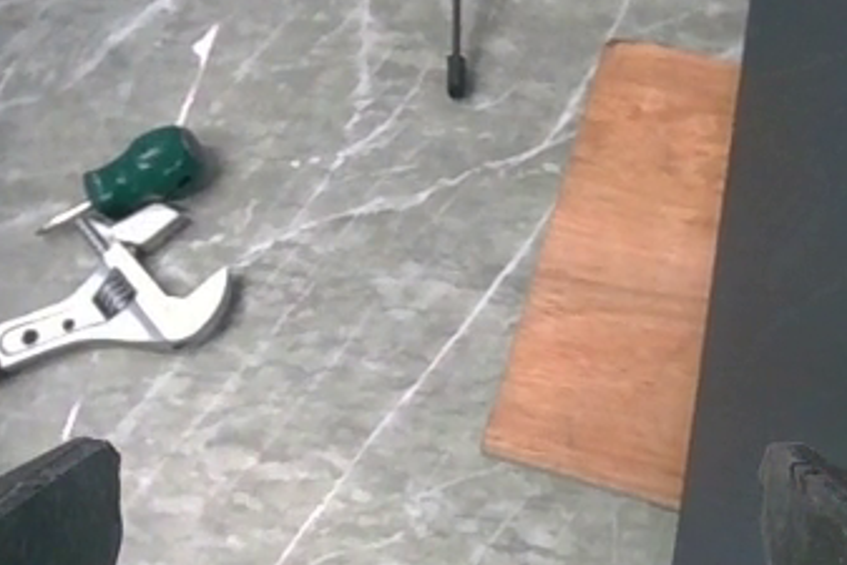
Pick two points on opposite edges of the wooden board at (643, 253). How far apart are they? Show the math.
Real size: about 22.0 cm
Endpoints: (579, 478), (700, 55)
Size in pixels = sqrt((700 - 579)^2 + (478 - 55)^2) = 440 px
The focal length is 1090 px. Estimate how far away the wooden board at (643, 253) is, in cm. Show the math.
Depth = focal length * real size / size in pixels = 1090 * 22.0 / 440 = 54.5 cm
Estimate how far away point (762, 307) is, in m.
0.44
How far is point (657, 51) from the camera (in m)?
0.55
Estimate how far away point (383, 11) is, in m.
0.59
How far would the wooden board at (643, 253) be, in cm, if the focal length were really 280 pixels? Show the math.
Depth = focal length * real size / size in pixels = 280 * 22.0 / 440 = 14.0 cm
